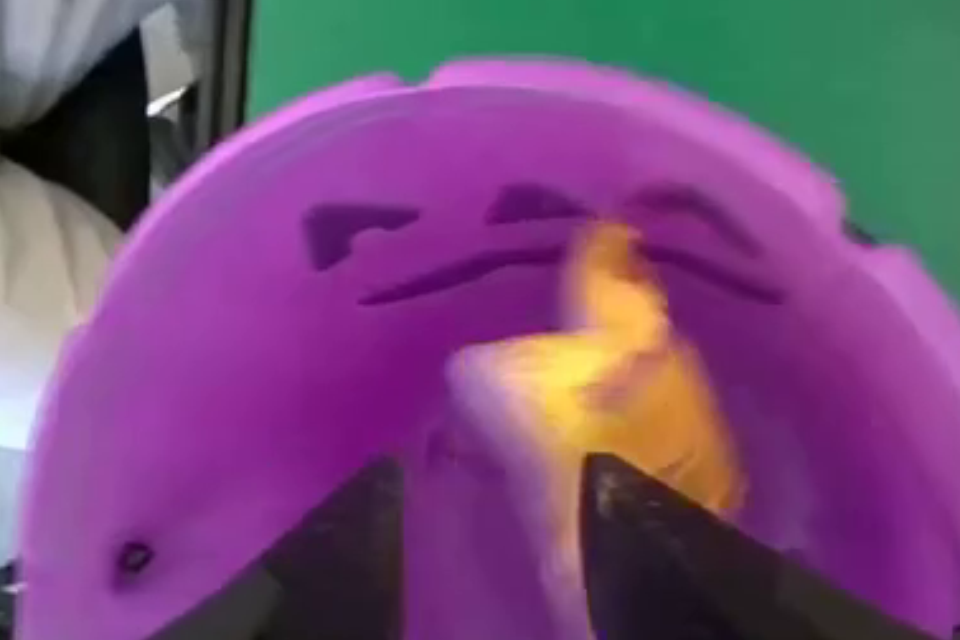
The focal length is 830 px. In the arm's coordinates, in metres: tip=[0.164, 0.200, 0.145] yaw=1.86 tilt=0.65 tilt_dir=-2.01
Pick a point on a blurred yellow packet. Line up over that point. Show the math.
Blurred yellow packet: at (631, 382)
Spot straight below the gripper: (566, 478)
Gap right in the image ~ 0.009 m
Gap up in the image ~ 0.015 m
Image right, in the arm's axes = (cos(yaw), sin(yaw)) = (cos(1.86), sin(1.86)) = (-0.285, 0.958)
Image up, in the arm's axes = (-sin(yaw), cos(yaw)) = (-0.958, -0.285)
Move = gap right * image right + gap up * image up = 0.009 * (-0.285, 0.958) + 0.015 * (-0.958, -0.285) = (-0.017, 0.004) m
New position = tip + move = (0.164, 0.200) + (-0.017, 0.004) = (0.147, 0.204) m
Length of the move = sqrt((-0.017)**2 + 0.004**2) = 0.017 m
Already lined up (within 0.02 m)? 0.017 < 0.02, so yes
